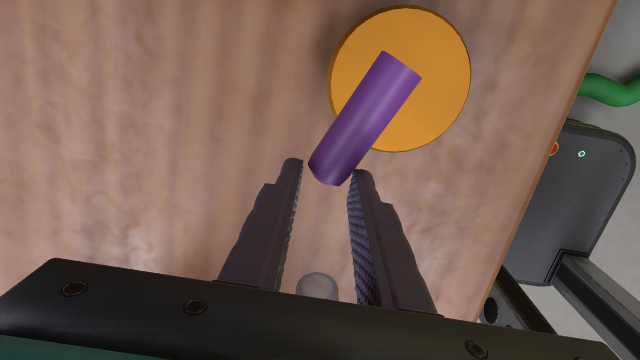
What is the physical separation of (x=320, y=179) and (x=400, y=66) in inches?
2.89

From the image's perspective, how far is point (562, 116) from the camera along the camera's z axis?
39.4 centimetres

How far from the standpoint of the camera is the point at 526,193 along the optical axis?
430 mm

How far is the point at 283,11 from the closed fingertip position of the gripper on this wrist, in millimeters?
239

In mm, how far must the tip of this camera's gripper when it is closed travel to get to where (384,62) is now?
76

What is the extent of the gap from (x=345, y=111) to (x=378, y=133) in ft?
0.071

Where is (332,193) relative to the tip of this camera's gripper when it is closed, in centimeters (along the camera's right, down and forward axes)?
(1.3, 1.6, 22.8)

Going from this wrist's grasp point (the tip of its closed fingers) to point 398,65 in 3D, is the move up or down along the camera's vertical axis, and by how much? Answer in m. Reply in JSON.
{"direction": "up", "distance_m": 0.058}

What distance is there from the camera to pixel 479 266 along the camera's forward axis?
47.1 centimetres

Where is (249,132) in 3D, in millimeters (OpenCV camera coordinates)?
(-85, -57, 410)

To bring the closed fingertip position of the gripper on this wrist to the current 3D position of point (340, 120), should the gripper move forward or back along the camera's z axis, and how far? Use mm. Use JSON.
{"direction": "back", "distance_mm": 23}

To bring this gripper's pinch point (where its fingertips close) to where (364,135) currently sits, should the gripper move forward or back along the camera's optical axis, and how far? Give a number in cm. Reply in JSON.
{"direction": "back", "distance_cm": 2.6}

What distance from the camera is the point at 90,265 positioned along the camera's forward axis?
75 millimetres

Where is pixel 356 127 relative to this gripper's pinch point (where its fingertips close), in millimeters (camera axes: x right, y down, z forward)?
(16, -29, -28)

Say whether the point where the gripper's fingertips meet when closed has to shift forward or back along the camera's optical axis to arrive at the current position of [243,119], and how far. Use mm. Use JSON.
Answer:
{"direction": "forward", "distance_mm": 196}

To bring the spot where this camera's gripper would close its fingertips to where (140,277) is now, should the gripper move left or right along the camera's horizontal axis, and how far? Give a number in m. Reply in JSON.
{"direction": "left", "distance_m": 0.042}

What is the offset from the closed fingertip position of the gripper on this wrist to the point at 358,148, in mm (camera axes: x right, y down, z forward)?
(18, -18, -23)

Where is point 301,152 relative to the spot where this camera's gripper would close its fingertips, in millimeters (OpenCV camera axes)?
(-26, -35, 209)

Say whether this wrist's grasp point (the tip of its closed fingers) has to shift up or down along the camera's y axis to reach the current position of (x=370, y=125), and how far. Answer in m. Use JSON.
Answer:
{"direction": "up", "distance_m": 0.030}

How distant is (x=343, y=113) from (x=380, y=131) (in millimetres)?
22
